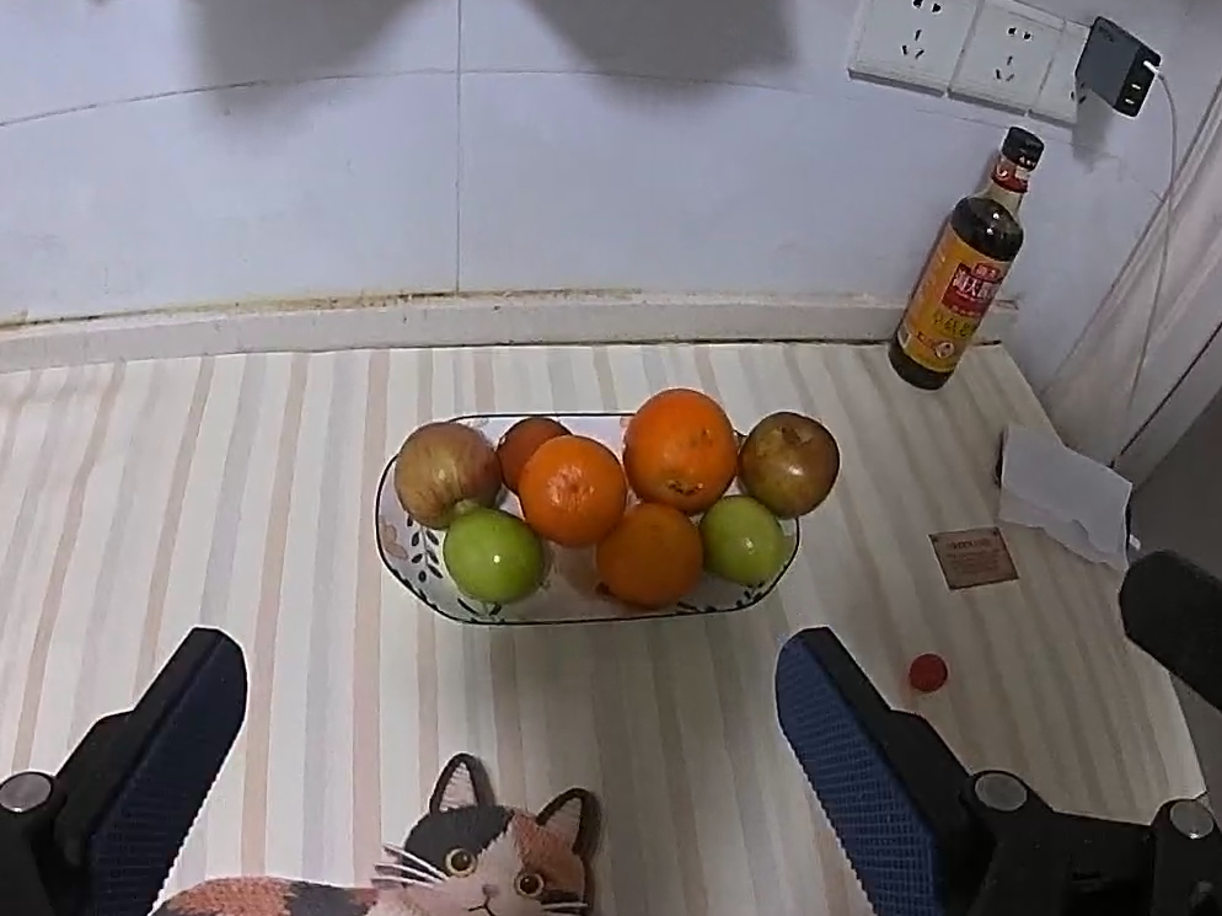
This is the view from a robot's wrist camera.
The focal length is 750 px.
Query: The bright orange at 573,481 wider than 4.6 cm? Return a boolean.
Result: true
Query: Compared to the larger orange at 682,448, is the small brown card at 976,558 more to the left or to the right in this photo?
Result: right
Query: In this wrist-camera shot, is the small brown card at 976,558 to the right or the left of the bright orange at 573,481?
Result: right
